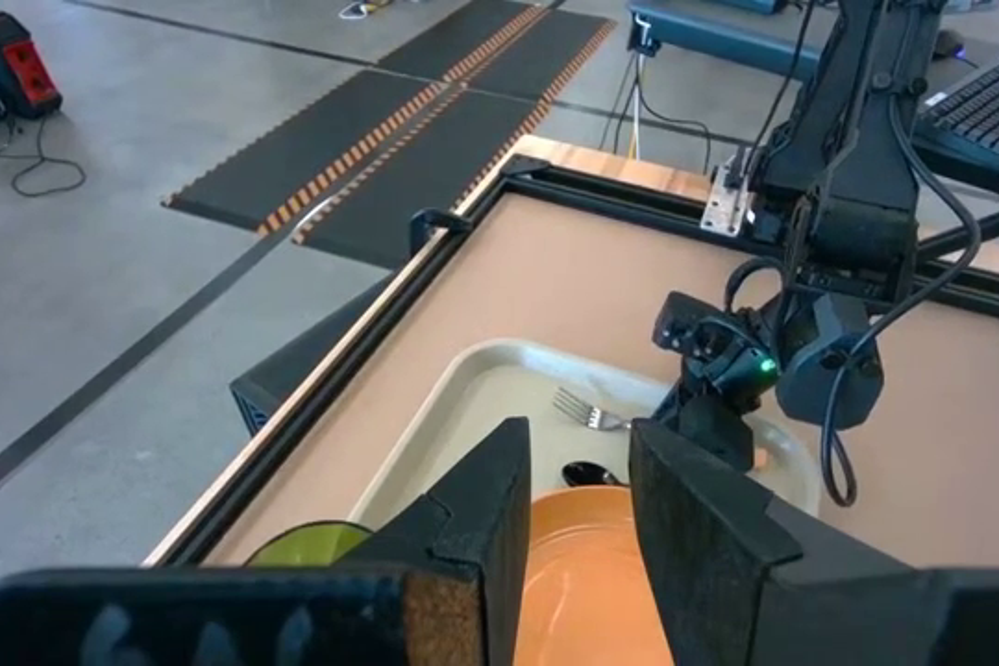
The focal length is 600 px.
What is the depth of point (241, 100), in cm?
339.3
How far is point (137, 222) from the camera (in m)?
2.562
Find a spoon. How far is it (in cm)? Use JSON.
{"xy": [585, 472], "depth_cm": 53.8}
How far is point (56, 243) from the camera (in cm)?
244.1
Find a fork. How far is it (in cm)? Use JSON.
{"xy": [592, 417], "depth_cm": 59.2}
